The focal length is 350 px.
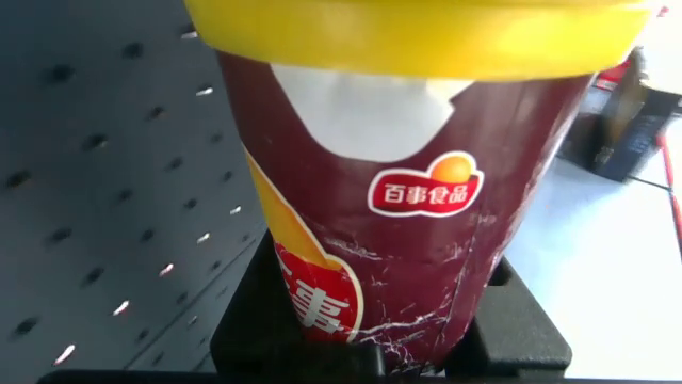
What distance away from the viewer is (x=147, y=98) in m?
0.132

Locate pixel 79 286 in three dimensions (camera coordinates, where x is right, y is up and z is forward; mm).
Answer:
(-101, -35, 134)

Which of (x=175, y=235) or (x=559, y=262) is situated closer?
(x=175, y=235)

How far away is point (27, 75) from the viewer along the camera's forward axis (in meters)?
0.099

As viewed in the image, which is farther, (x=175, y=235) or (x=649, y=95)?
(x=649, y=95)

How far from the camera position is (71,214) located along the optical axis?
0.403ft

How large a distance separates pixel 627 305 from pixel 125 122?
362 mm

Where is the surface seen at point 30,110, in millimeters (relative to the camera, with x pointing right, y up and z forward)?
(-91, 25, 102)

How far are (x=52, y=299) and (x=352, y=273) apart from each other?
5.07 inches

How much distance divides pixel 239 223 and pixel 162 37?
4.34 inches

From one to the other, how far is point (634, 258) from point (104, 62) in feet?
1.356

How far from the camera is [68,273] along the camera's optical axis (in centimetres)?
12.9

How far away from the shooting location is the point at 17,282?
115mm

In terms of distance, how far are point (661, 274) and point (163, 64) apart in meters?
0.405

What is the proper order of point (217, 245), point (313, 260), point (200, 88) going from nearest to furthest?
point (313, 260) < point (200, 88) < point (217, 245)

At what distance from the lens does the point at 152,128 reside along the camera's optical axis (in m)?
0.139

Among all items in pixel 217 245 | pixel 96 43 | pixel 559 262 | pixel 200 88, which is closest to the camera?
pixel 96 43

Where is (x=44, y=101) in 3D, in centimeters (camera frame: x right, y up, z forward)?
(-8.9, 2.8, 10.4)

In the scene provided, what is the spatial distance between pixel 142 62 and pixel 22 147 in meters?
0.047

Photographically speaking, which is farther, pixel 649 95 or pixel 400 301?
pixel 649 95

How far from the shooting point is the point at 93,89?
11.5cm

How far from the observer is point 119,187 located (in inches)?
5.33

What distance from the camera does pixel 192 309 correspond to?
198 mm
